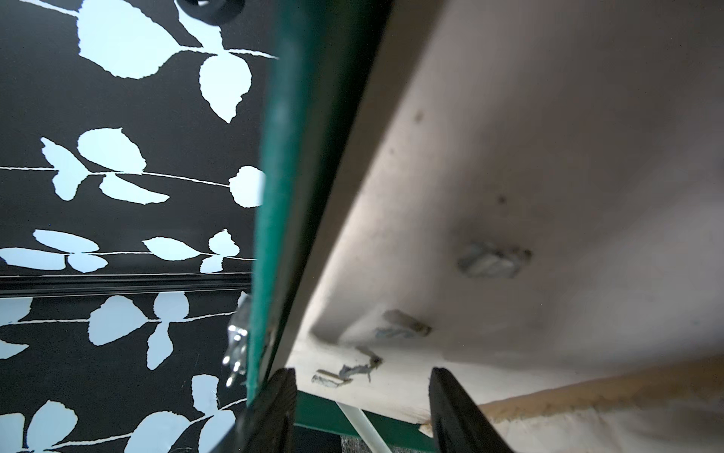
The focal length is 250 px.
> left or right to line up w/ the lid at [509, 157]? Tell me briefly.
Confirmed: right.
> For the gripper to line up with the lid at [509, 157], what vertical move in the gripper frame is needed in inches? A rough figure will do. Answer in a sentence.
It's 3 inches up.
